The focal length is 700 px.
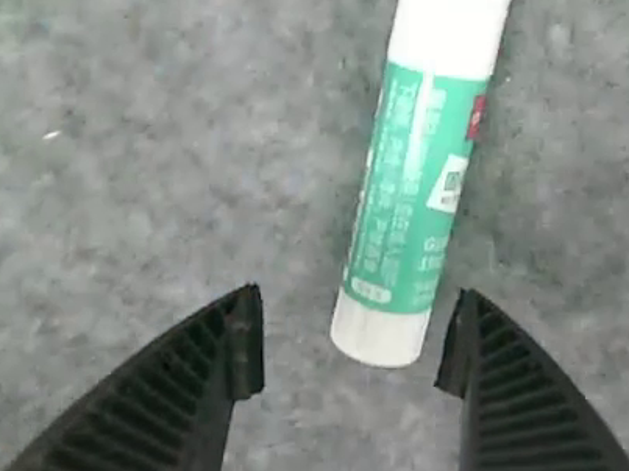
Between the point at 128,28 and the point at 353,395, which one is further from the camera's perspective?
the point at 353,395

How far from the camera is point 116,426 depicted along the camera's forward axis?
0.097m

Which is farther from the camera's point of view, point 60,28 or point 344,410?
point 344,410

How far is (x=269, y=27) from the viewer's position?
5.46 inches

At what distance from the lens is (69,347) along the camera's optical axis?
16.4 centimetres

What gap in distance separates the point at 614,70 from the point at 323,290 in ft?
0.255

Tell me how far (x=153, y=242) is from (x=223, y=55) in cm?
4.4

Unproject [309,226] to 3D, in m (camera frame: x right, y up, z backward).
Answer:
(-0.001, 0.002, -0.155)

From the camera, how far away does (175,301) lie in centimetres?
16.1

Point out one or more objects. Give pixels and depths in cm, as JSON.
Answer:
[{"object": "glue stick", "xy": [423, 153], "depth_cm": 13.5}, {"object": "counter", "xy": [47, 60], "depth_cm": 14.0}]

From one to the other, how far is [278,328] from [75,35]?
77 mm

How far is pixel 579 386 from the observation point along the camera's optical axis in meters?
0.172

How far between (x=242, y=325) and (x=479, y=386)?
41mm

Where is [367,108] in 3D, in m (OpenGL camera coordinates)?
(0.011, 0.027, -0.145)

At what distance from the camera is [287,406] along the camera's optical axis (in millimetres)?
172

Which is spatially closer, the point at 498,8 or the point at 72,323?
the point at 498,8

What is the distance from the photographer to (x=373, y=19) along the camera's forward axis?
139 millimetres

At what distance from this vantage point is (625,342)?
0.168m
